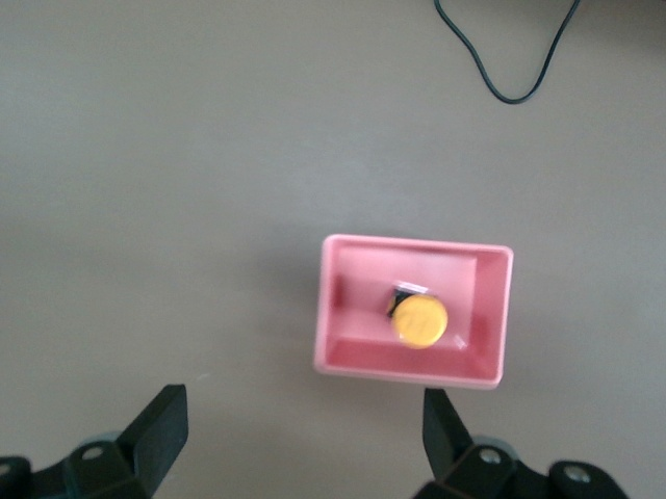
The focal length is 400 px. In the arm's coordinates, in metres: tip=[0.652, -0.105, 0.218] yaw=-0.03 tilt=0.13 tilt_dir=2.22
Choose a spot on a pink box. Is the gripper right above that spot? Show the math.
Pink box: at (468, 276)
Spot straight below the gripper: (341, 310)
Offset right in the picture: about 0.118 m
Offset up in the picture: about 0.032 m
Picture right, in the arm's axes = (cos(yaw), sin(yaw)) = (cos(-0.03), sin(-0.03)) = (1.000, -0.030)
Picture up, in the arm's axes = (-sin(yaw), cos(yaw)) = (0.030, 1.000)
Move = offset right * picture right + offset up * picture up = 0.118 * (1.000, -0.030) + 0.032 * (0.030, 1.000) = (0.119, 0.028) m
New position = tip + move = (0.652, -0.105) + (0.119, 0.028) = (0.771, -0.077) m
Length of the move = sqrt(0.119^2 + 0.028^2) = 0.122 m
Lined up (within 0.02 m)? 0.122 >= 0.02, so no
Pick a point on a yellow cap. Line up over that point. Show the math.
Yellow cap: at (419, 321)
Spot straight below the gripper: (341, 310)
Offset right in the picture: about 0.063 m
Offset up in the picture: about 0.005 m, ignoring height (the point only appears below the landing spot because of the viewpoint)
Picture right, in the arm's axes = (cos(yaw), sin(yaw)) = (cos(-0.03), sin(-0.03)) = (1.000, -0.030)
Picture up, in the arm's axes = (-sin(yaw), cos(yaw)) = (0.030, 1.000)
Move = offset right * picture right + offset up * picture up = 0.063 * (1.000, -0.030) + 0.005 * (0.030, 1.000) = (0.063, 0.003) m
New position = tip + move = (0.652, -0.105) + (0.063, 0.003) = (0.715, -0.102) m
Length of the move = sqrt(0.063^2 + 0.003^2) = 0.063 m
Lined up already (within 0.02 m)? 0.063 >= 0.02, so no
